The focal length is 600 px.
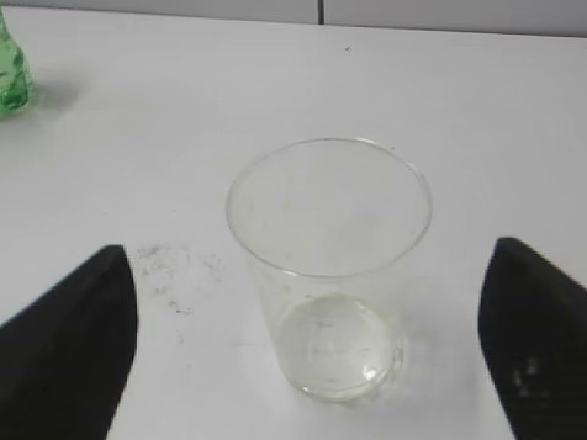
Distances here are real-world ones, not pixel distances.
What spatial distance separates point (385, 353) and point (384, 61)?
0.26m

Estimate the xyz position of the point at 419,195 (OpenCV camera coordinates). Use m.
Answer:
(0.045, -0.009, 0.216)

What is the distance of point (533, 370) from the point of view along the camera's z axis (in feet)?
0.33

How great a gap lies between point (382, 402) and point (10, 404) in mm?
204

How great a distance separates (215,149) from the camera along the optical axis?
1.247 feet

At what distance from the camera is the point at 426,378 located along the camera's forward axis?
0.26 meters

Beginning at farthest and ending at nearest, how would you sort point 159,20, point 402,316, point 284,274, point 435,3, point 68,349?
point 159,20
point 435,3
point 402,316
point 284,274
point 68,349

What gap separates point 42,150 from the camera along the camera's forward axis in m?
0.39

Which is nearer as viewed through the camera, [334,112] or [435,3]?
[334,112]

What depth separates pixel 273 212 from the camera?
238 millimetres

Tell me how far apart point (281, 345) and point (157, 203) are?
138 mm

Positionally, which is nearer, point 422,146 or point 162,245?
point 162,245

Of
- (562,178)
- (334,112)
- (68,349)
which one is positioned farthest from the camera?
(334,112)

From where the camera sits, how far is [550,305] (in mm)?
95

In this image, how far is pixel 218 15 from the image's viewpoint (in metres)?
0.50

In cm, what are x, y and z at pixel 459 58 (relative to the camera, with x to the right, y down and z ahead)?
(12.4, -12.1, 44.1)

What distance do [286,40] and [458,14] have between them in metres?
0.14

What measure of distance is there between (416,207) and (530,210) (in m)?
0.14

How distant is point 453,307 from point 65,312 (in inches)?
8.87

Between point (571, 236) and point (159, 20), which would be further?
point (159, 20)

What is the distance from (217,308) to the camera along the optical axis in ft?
0.97

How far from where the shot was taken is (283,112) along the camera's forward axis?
0.40m

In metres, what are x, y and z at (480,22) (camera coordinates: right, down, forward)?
(0.146, -0.154, 0.459)
